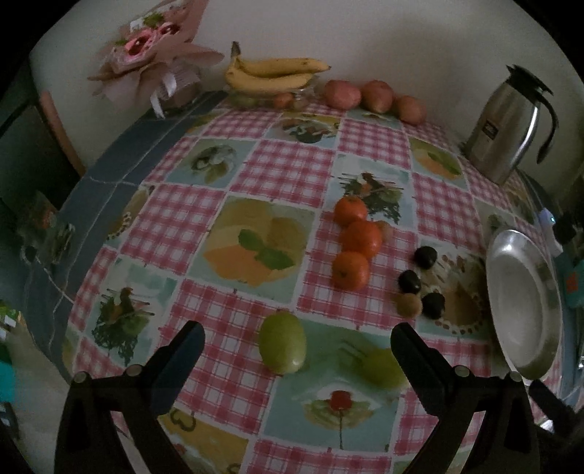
Prompt: What would you say the width of the green fruit at 282,343 is?
(a) 38 millimeters
(b) 54 millimeters
(c) 27 millimeters
(d) 19 millimeters
Response: (a)

Prompt: Depth of the small brown fruit at 409,305 from the viewer?
(a) 333 millimeters
(b) 191 millimeters
Response: (b)

Prompt: Depth check: which is nearer the camera, the green fruit at 282,343 or the dark plums?
(a) the green fruit
(b) the dark plums
Response: (a)

Prompt: need distance the dark plums at 410,281 to the small brown fruit at 409,305
(a) 24 millimeters
(b) 41 millimeters
Response: (a)

